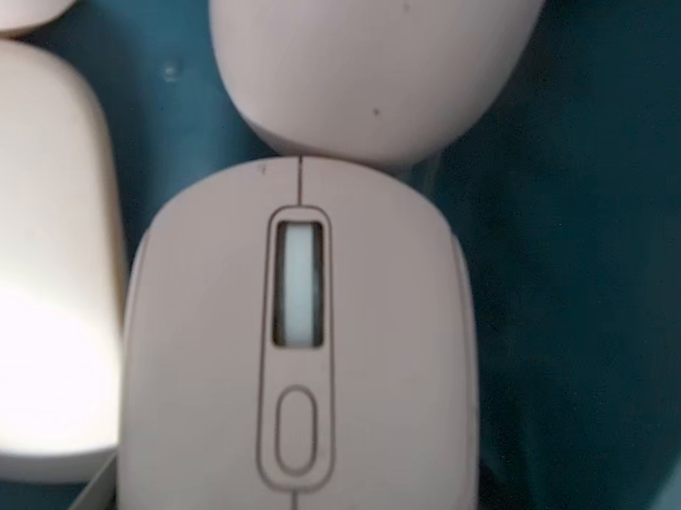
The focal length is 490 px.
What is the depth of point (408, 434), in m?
0.07
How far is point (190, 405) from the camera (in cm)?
6.7
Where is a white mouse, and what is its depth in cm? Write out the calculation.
Location: (298, 455)
Opposite edges: (123, 400), (477, 400)
Apparent size = 477 − 123 = 354 px
True size ≈ 5.0 cm
Depth = focal length × true size ÷ apparent size = 490 × 5.0 ÷ 354 = 6.9 cm
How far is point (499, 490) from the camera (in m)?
0.08
